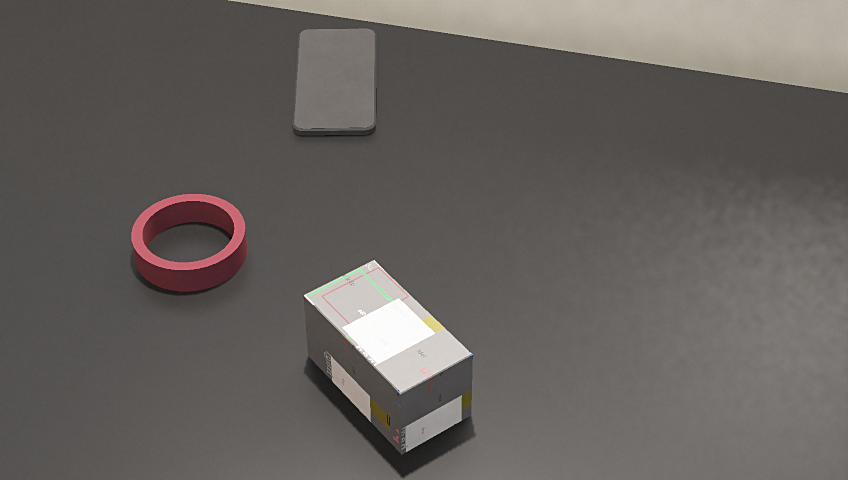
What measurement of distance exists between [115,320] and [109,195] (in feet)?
0.508

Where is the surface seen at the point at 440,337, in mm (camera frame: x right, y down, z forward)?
(12, 72, 1236)

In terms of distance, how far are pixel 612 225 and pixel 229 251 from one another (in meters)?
0.325

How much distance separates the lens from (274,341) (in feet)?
4.355

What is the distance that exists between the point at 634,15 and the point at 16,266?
0.656 metres

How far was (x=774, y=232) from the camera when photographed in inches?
55.90

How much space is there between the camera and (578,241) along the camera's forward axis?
1.412m

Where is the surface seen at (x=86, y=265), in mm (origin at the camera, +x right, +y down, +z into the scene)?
(-280, 21, 1392)

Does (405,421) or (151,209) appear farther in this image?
(151,209)

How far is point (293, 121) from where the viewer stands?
1521 millimetres

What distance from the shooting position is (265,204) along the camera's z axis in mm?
1448

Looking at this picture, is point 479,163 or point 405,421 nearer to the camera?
point 405,421

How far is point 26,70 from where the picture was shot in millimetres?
1591

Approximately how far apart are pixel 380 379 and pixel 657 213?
345 millimetres

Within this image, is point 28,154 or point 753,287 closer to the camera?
point 753,287

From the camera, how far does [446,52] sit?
1610 millimetres

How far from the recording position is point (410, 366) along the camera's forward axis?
1.214 meters

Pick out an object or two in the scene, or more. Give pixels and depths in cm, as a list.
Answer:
- box (389,356): 122.2 cm
- phone (335,82): 156.2 cm
